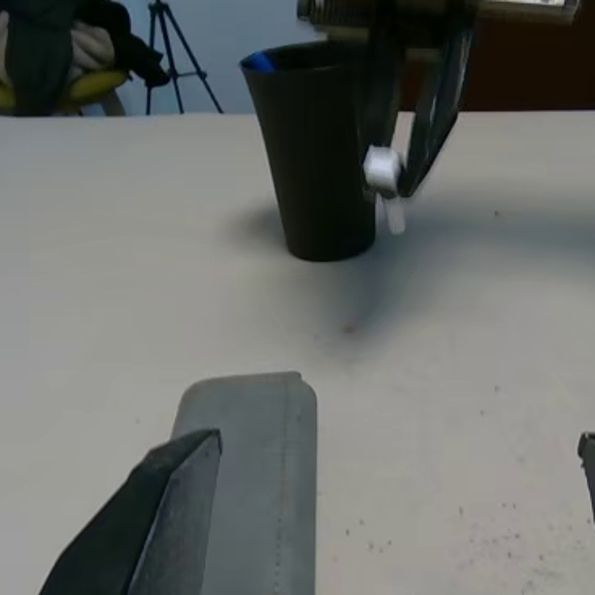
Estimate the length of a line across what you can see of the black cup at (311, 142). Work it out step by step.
Real size ≈ 13.2 cm
Opposite edges: (299, 46), (326, 261)
Size in pixels = √((326 − 299)² + (261 − 46)²) = 217 px
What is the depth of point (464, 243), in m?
0.41
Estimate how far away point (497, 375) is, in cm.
29.6
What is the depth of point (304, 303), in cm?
36.7
